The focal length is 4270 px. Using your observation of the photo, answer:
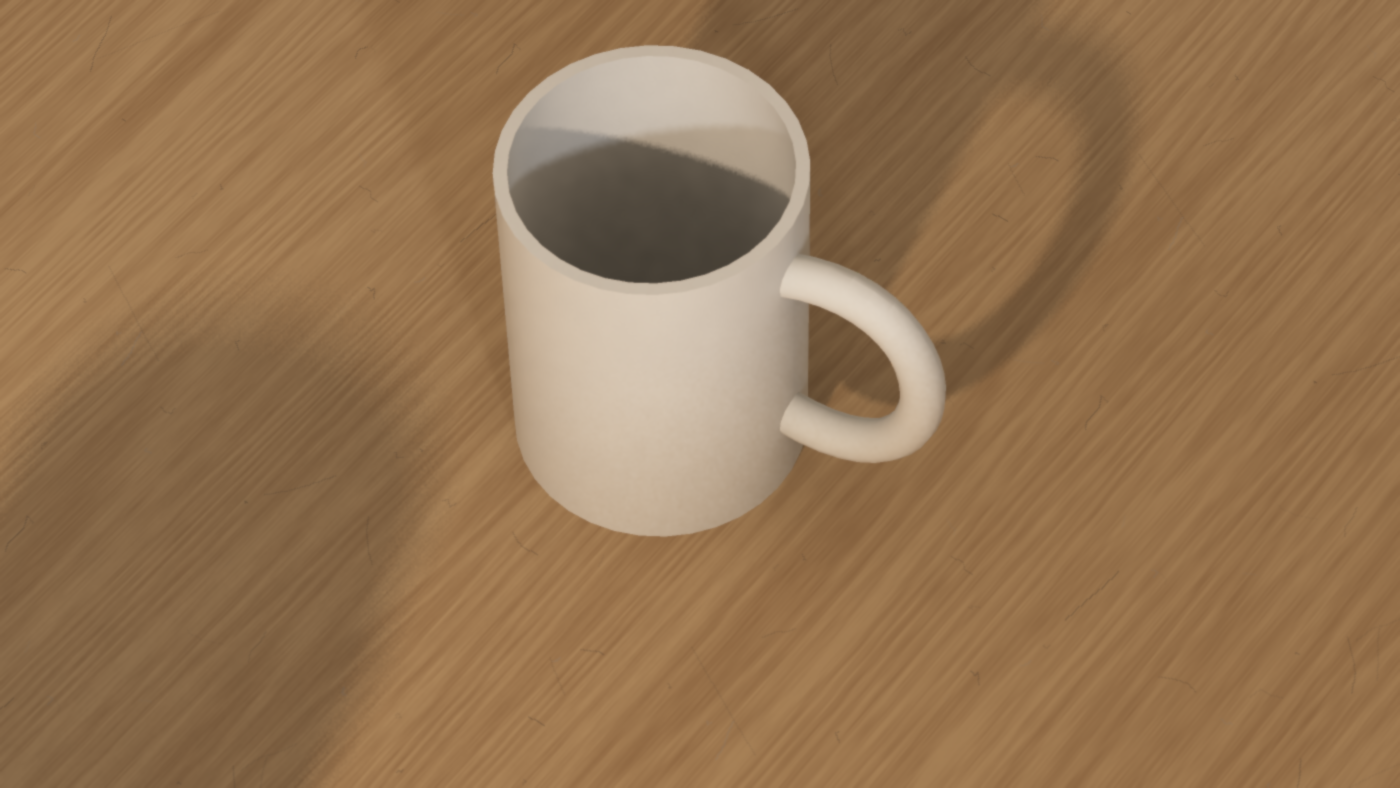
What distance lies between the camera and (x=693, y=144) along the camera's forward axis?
3.106 feet

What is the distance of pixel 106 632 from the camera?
94.9 cm

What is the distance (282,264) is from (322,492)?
66mm

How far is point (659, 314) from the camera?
892 millimetres

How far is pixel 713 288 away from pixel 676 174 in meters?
0.073

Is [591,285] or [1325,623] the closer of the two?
[591,285]

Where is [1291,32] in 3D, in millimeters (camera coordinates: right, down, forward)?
(144, -88, 1043)

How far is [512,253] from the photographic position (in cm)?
90.4

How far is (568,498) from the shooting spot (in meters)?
0.961

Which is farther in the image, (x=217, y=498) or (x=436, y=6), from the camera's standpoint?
(x=436, y=6)

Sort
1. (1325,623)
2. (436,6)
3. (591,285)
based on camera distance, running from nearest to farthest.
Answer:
(591,285)
(1325,623)
(436,6)

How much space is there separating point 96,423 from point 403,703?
4.15 inches

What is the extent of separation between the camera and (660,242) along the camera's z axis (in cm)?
97.8

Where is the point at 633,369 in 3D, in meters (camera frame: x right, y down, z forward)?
(-0.014, -0.005, 0.909)

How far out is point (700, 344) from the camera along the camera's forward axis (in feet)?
2.965

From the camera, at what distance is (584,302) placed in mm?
894

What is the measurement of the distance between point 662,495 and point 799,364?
0.138 feet
